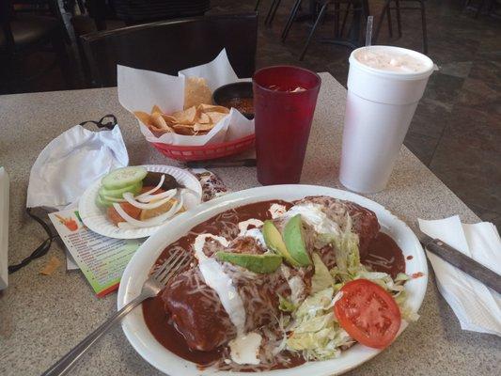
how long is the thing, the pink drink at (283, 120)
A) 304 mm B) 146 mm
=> B
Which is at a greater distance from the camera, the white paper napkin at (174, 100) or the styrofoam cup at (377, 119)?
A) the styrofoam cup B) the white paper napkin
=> B
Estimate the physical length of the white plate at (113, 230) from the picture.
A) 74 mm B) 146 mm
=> B
